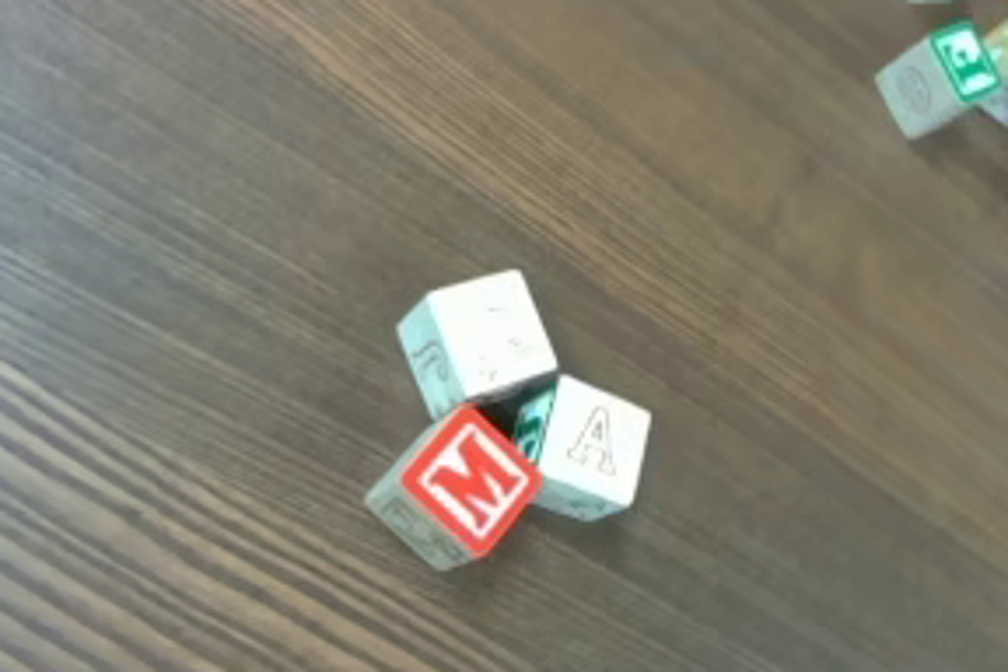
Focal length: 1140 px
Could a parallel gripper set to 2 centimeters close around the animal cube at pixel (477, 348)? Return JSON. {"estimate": false}
